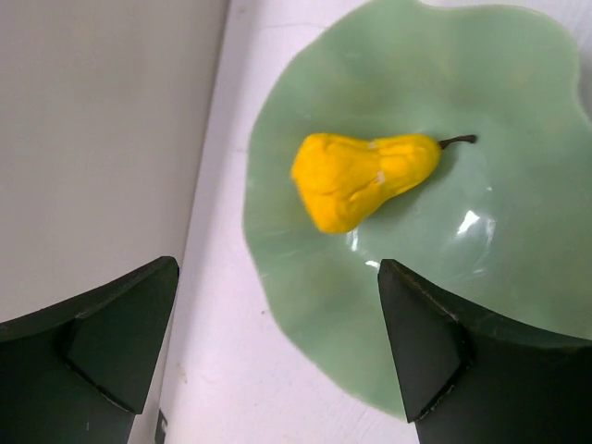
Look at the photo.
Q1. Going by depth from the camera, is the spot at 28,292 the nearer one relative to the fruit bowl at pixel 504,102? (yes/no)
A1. no

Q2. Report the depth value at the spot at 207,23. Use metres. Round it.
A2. 0.37 metres

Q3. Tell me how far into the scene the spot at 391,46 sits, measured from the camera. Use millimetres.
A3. 202 millimetres

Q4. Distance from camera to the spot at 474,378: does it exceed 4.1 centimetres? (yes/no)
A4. yes

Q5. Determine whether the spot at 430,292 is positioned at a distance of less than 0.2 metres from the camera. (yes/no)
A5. yes

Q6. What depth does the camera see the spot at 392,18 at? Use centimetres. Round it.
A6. 19 centimetres

